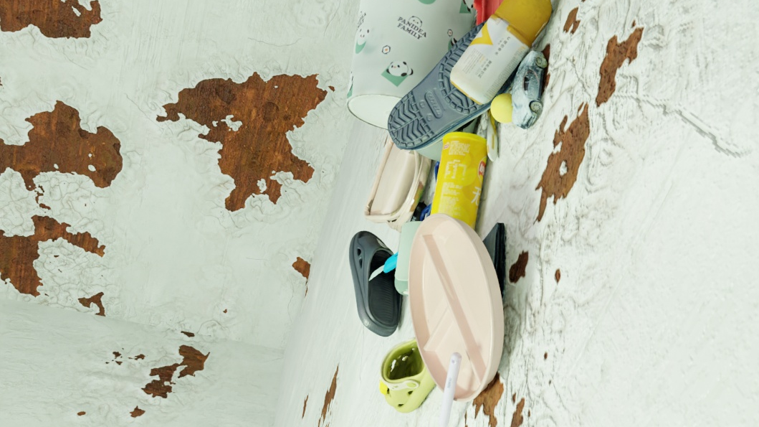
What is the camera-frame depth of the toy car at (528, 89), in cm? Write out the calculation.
Opposite edges: (532, 50), (523, 129)
True span parallel to the image plane ≈ 10.2 cm
Span in pixels = sqrt((532 - 523)^2 + (129 - 50)^2) = 80 px
Focal length ≈ 660 px
Distance from the camera = focal length * true span / span in pixels = 660 * 10.2 / 80 = 84.1 cm
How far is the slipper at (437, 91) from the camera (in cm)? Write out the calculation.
Opposite edges: (486, 24), (387, 125)
True span parallel to the image plane ≈ 21.3 cm
Span in pixels = sqrt((486 - 387)^2 + (125 - 24)^2) = 141 px
Distance from the camera = focal length * true span / span in pixels = 660 * 21.3 / 141 = 99.7 cm
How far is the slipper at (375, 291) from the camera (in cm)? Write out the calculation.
Opposite edges: (367, 231), (385, 337)
True span parallel to the image plane ≈ 21.0 cm
Span in pixels = sqrt((385 - 367)^2 + (337 - 231)^2) = 108 px
Distance from the camera = focal length * true span / span in pixels = 660 * 21.0 / 108 = 128.3 cm
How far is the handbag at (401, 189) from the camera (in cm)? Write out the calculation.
Opposite edges: (410, 151), (384, 223)
True span parallel to the image plane ≈ 14.7 cm
Span in pixels = sqrt((410 - 384)^2 + (223 - 151)^2) = 77 px
Distance from the camera = focal length * true span / span in pixels = 660 * 14.7 / 77 = 126.0 cm
